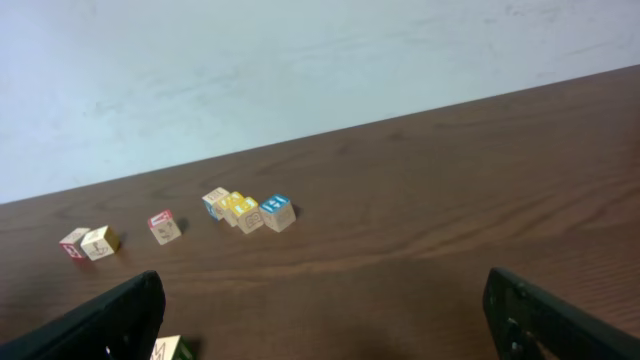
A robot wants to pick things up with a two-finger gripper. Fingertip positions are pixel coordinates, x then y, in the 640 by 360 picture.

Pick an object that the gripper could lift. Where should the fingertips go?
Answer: [[225, 240], [260, 201]]

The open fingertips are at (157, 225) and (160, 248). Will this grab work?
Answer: Yes

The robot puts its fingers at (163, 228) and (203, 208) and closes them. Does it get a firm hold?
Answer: No

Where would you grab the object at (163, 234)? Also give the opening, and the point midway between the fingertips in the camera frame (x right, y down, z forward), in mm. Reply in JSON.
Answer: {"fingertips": [[149, 241], [185, 222]], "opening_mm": 51, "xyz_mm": [-200, 72, 434]}

